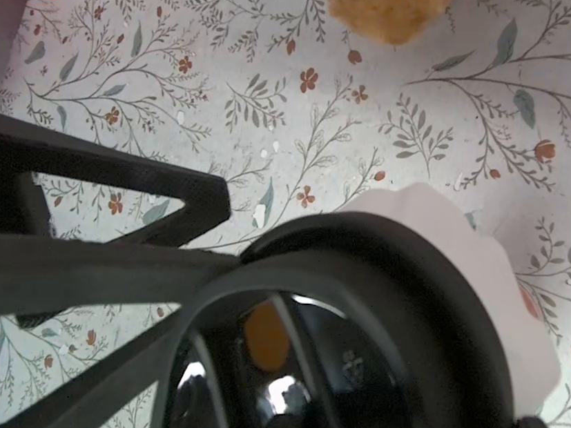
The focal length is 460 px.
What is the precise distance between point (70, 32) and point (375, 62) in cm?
35.3

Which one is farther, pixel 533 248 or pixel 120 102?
pixel 120 102

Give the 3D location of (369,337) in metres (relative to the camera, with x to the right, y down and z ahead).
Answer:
(0.018, 0.024, 0.097)

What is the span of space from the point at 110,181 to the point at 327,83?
0.203m

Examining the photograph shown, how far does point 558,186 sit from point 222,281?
0.652 ft

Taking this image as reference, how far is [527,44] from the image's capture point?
9.64 inches

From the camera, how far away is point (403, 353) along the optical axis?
0.304 ft

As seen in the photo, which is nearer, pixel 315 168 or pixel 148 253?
pixel 148 253

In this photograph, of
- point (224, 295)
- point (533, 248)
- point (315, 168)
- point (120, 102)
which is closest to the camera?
point (224, 295)

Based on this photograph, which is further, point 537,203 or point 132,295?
point 537,203

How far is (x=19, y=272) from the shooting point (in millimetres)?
114

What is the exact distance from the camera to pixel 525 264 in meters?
0.237

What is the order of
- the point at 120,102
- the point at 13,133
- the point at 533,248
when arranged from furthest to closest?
the point at 120,102 → the point at 533,248 → the point at 13,133

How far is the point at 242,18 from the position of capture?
38.8 centimetres

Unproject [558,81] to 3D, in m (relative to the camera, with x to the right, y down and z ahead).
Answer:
(0.155, -0.070, 0.232)

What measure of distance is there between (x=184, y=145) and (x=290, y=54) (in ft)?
0.386

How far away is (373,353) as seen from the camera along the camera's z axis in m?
0.098

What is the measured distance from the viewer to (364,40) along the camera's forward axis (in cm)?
31.6

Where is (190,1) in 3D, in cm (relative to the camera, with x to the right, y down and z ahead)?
(-7.7, -17.3, 42.7)

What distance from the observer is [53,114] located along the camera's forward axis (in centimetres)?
52.7

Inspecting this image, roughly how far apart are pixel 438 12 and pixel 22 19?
1.772 feet

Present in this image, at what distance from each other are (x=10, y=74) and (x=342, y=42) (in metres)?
0.414

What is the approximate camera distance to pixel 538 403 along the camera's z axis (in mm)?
115
